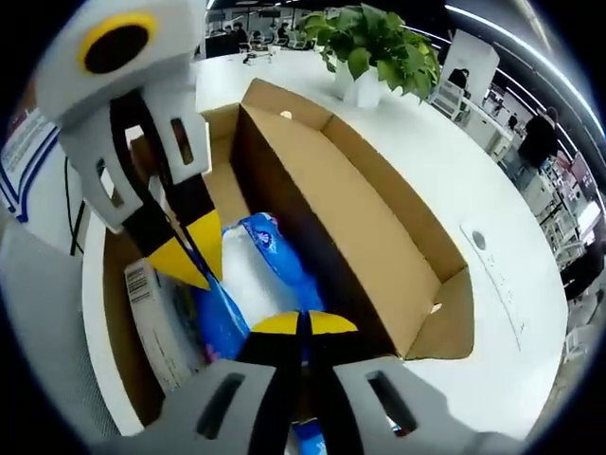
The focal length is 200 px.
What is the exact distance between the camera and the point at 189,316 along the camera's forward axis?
138 mm

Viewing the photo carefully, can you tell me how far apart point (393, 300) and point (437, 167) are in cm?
37.3

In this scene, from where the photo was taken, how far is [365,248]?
0.13 metres

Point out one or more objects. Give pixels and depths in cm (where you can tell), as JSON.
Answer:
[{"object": "box", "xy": [379, 227], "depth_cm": 17.2}, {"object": "table", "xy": [445, 161], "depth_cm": 37.0}, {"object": "potted green plant", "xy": [375, 47]}]

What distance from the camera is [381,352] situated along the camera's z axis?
90mm

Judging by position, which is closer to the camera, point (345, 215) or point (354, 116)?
point (345, 215)

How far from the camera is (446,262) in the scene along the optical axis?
18.3 centimetres

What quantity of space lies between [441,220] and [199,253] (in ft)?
1.04

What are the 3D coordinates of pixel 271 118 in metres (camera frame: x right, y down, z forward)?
(-0.040, -0.131, 0.220)

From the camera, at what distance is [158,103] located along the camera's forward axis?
65 mm

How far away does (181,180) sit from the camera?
87 mm

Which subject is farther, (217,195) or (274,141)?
(217,195)

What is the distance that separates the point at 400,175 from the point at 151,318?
286 mm

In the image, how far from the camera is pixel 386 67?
30.1cm

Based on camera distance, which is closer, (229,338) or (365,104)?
(229,338)

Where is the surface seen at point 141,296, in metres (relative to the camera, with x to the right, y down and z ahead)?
(-0.113, 0.051, 0.098)

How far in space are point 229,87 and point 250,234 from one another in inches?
22.28

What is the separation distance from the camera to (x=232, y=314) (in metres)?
0.11
